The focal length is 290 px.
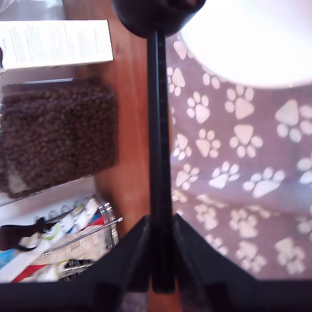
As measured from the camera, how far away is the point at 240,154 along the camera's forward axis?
0.281 m

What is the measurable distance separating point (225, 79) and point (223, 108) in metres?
0.114

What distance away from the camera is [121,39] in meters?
0.391

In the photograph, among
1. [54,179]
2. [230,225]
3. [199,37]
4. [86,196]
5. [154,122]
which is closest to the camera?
[154,122]

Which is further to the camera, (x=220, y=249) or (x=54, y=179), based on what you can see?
(x=54, y=179)

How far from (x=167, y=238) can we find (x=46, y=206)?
0.467m

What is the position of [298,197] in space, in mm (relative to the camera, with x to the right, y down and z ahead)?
(108, 31, 226)

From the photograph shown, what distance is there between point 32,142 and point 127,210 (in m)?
0.198

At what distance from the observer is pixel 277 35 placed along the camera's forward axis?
0.171 metres

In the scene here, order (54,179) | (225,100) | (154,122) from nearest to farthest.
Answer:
(154,122) → (225,100) → (54,179)

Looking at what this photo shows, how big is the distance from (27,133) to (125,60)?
6.47 inches

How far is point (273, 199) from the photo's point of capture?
0.791 feet

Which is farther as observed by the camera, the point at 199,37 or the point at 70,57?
the point at 70,57

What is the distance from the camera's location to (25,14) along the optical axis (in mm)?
460

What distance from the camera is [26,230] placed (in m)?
0.430

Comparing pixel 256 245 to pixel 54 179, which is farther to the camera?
pixel 54 179

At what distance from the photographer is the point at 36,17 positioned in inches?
18.81

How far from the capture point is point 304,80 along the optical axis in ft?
0.487

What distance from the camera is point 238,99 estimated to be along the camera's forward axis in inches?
10.52

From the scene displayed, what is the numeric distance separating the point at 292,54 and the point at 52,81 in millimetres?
350

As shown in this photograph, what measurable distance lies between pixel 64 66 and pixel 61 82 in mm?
46

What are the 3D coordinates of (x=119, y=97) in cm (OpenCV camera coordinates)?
(-5.4, -8.6, 43.4)

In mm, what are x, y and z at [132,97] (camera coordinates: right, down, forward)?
(-32, -80, 406)
